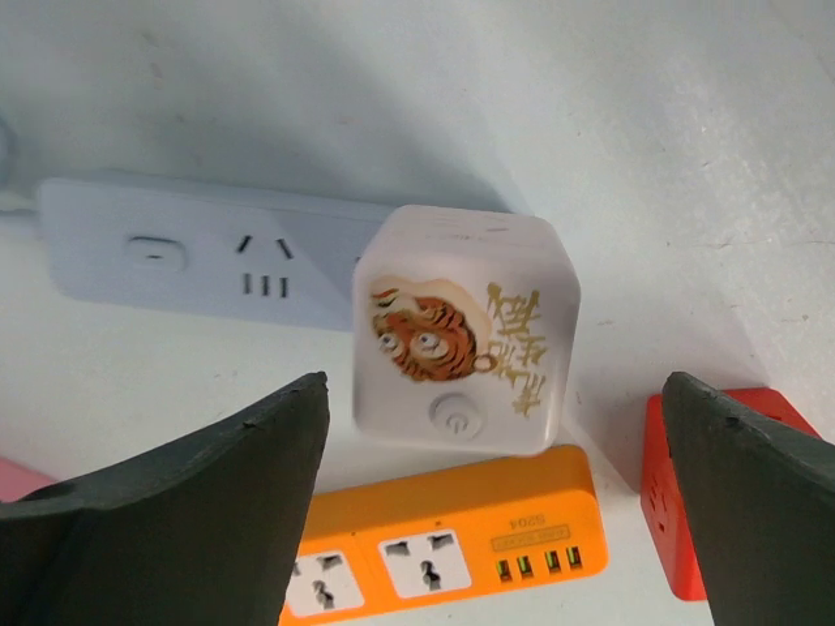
A curtain drawn sideways across the camera's view hides the white power strip @ column 166, row 244 sooner than the red cube socket @ column 662, row 498. Was it drawn from the left or right? Answer: Left
If the red cube socket @ column 662, row 498 and the white power strip @ column 166, row 244 swapped places, which one would move rightward in the picture, the white power strip @ column 166, row 244 or the red cube socket @ column 662, row 498? Answer: The white power strip
